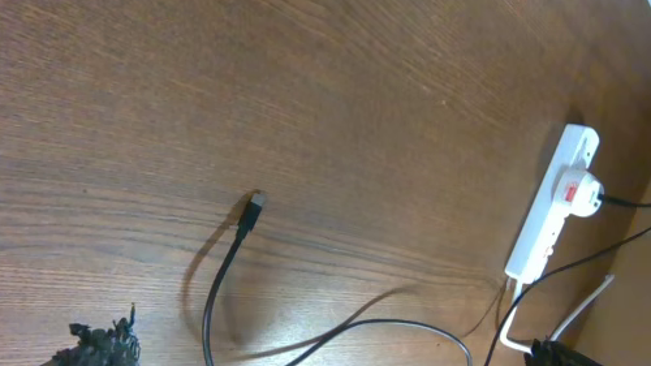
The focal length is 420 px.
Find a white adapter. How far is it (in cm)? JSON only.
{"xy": [567, 197], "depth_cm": 49.4}
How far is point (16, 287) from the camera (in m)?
0.219
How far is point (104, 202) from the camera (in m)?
0.232
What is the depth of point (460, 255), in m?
0.469
